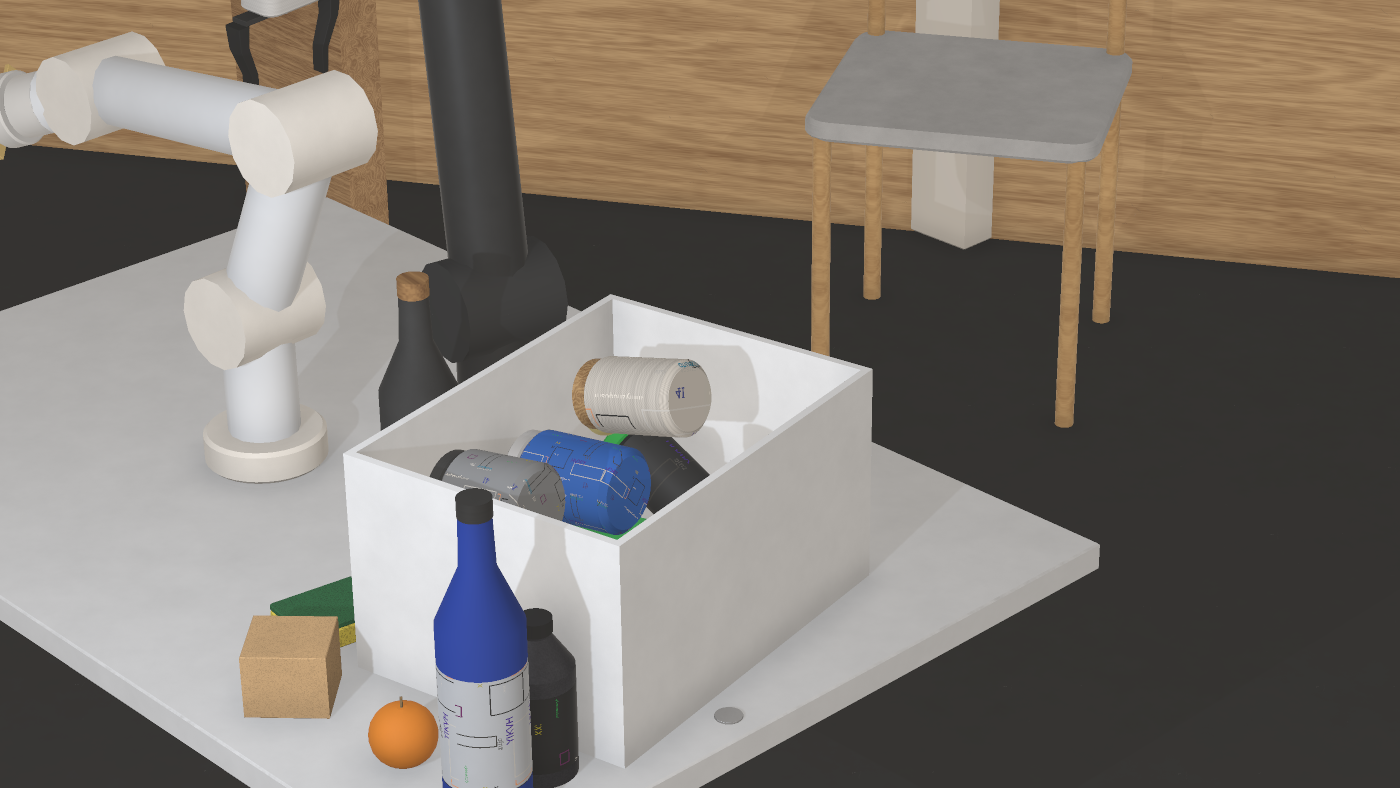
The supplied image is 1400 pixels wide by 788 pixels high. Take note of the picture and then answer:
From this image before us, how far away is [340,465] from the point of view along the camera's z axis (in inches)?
124.25

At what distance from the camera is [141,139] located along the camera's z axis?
222.43 inches

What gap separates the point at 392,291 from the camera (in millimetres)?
3537

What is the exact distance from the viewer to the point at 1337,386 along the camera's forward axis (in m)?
4.770

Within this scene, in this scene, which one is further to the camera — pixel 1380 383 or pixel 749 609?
pixel 1380 383

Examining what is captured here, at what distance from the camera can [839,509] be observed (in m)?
2.861

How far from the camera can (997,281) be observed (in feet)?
16.835

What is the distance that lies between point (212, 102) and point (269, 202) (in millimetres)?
135

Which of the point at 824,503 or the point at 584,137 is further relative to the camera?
the point at 584,137

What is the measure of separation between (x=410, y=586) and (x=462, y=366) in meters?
0.399

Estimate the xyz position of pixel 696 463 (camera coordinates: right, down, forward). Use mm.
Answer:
(-3, 66, 2937)

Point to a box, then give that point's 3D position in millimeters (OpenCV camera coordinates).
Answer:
(290, 667), at (-360, 240, 2704)

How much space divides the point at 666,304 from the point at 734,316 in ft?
0.399

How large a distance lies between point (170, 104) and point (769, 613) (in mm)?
822

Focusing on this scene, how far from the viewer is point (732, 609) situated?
2.739m

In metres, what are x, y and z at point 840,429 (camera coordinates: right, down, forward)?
(0.129, 0.033, 2.823)

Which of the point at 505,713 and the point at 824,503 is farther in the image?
the point at 824,503

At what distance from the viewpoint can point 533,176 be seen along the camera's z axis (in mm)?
5470
